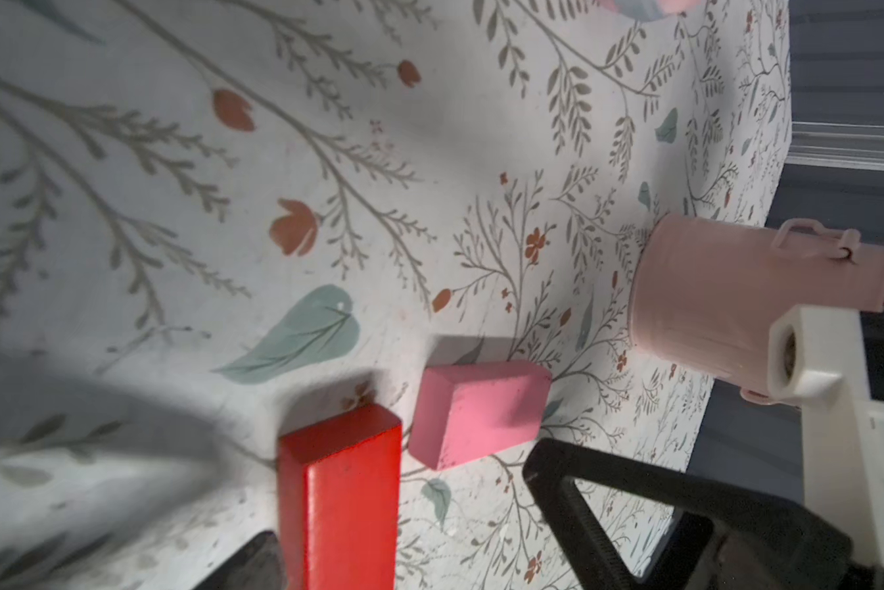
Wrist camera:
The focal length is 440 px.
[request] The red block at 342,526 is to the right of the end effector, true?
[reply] No.
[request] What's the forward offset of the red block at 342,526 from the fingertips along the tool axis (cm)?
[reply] Estimated 1.4 cm.
